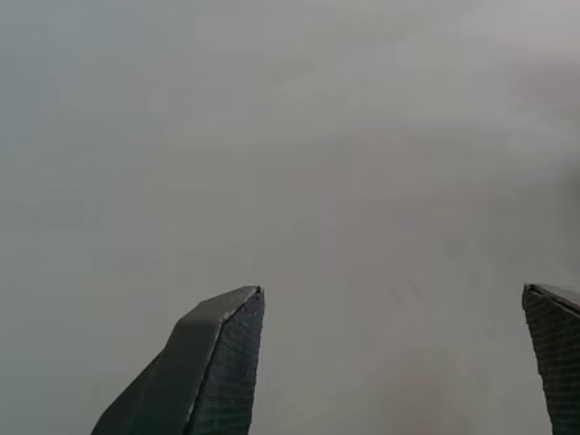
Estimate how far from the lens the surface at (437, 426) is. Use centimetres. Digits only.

11.9

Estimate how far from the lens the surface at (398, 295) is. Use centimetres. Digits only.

15.5

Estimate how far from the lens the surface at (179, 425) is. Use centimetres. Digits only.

6.0

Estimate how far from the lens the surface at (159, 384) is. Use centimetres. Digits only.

6.6

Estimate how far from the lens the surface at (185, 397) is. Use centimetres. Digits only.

6.4

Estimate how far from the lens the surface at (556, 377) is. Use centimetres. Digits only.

8.2

